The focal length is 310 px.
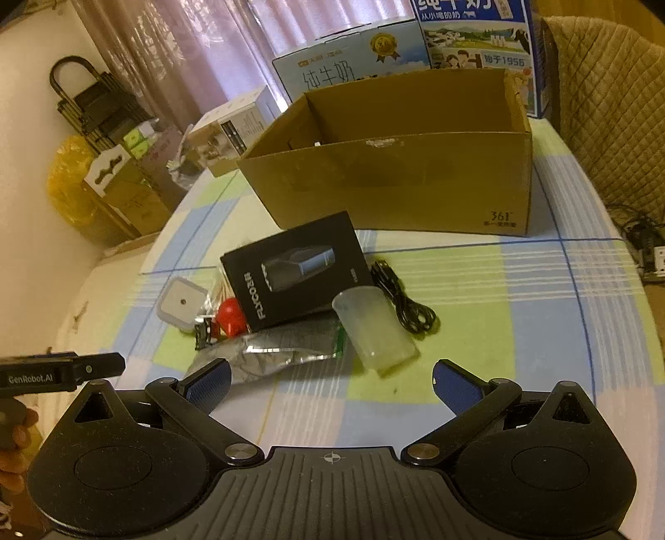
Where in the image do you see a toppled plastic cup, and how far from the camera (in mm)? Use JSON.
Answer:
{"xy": [374, 328], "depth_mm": 268}

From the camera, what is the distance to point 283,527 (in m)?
0.037

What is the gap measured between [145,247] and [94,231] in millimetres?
493

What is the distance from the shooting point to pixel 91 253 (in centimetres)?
140.2

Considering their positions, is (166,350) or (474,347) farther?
(166,350)

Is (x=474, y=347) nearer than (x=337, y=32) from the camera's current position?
Yes

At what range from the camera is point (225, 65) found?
1.244 meters

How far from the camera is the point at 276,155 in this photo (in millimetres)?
322

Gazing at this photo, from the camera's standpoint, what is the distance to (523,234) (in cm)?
28.9

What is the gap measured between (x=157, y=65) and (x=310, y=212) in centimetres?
173.7

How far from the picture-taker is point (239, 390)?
12.06 inches

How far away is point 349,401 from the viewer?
26.1 centimetres

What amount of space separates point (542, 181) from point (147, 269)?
2.266ft

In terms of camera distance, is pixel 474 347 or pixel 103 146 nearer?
pixel 474 347

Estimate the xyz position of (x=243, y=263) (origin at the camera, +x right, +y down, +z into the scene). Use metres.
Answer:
(-0.082, -0.022, 0.279)

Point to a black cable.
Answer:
[405,303]

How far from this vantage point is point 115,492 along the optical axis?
0.118 feet

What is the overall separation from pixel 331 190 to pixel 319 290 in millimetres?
128

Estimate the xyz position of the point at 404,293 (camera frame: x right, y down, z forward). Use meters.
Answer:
(0.068, 0.006, 0.291)

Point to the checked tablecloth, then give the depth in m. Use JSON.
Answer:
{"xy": [520, 332], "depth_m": 0.239}
